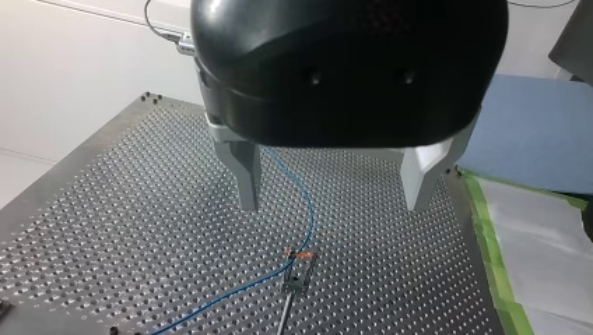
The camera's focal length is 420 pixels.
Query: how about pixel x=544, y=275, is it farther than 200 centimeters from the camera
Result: No.
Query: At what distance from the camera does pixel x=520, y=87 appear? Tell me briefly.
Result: The distance between the lens and pixel x=520, y=87 is 132.9 centimeters.
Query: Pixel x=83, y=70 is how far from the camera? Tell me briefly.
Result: From where the picture was taken, pixel x=83, y=70 is about 157.1 centimeters away.
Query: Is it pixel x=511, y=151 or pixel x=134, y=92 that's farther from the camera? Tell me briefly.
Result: Seen from the camera, of pixel x=511, y=151 and pixel x=134, y=92 the further one is pixel x=134, y=92.
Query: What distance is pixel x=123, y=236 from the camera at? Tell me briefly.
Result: The camera sees pixel x=123, y=236 at a depth of 65.2 centimeters.
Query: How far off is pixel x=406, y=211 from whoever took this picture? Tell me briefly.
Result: From where the picture was taken, pixel x=406, y=211 is about 86.5 centimeters away.
